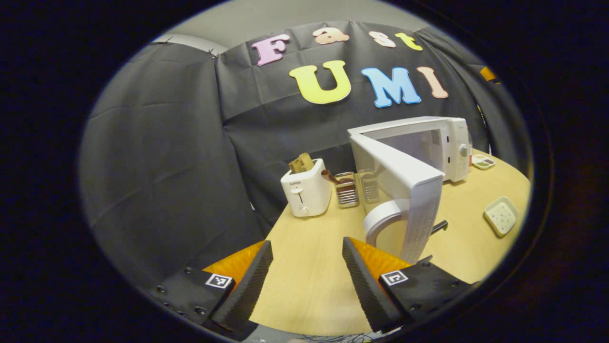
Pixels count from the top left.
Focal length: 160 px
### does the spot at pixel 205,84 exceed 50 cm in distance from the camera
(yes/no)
yes

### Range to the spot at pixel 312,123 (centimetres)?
80.3 cm, roughly.

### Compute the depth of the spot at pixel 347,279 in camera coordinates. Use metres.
0.244 m or so.

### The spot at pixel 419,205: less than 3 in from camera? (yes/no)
no

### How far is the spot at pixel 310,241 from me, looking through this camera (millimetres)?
That's 409 mm.

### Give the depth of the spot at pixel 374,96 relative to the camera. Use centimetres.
73.7 cm from the camera.

